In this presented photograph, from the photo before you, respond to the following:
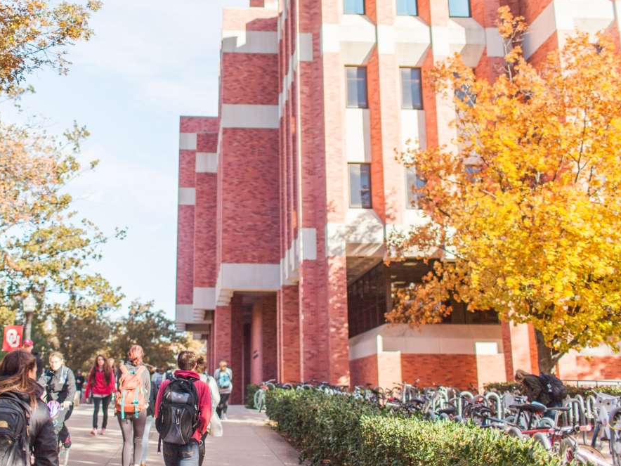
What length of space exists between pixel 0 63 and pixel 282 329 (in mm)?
19482

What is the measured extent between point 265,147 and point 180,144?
702 inches

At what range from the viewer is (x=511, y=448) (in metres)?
5.72

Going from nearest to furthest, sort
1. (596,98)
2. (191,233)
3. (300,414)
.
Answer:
1. (300,414)
2. (596,98)
3. (191,233)

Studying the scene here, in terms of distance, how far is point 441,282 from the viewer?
18668 mm

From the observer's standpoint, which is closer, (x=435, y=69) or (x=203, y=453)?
(x=203, y=453)

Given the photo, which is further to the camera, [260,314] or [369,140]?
[260,314]

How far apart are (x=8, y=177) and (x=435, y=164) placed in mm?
11692

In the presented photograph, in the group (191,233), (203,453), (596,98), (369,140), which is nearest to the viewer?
(203,453)

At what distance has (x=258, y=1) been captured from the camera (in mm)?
41355

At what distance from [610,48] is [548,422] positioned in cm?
1097

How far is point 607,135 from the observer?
1578 cm

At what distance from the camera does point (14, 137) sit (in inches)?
815

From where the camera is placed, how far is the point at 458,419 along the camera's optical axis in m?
10.0

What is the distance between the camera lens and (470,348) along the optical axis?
1027 inches

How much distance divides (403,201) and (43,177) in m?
11.7

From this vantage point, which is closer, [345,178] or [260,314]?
[345,178]

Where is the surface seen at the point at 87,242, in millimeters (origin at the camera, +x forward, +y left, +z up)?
(25202, 8061, -329)

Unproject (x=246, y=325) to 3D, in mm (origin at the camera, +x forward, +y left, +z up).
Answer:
(48750, 4479, -6408)

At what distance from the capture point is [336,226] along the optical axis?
23704 mm

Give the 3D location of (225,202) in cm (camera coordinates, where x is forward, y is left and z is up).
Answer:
(3266, 399, 144)

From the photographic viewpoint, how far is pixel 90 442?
14205mm

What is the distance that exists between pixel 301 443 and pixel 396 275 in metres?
15.1
